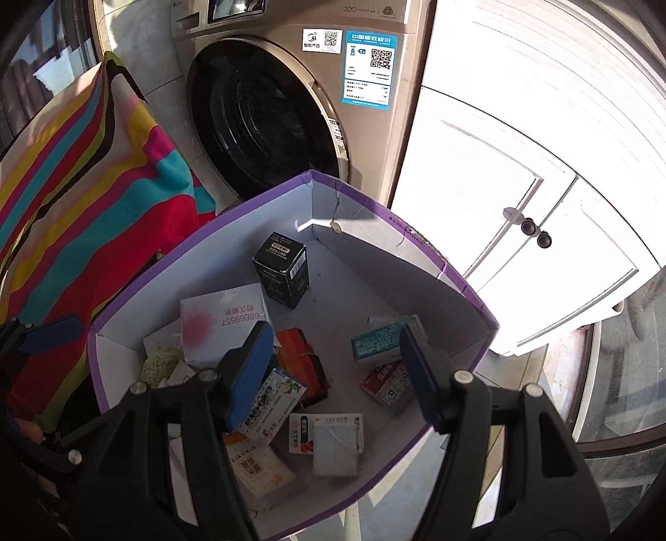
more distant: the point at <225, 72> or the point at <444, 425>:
the point at <225, 72>
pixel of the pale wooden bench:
not in the image
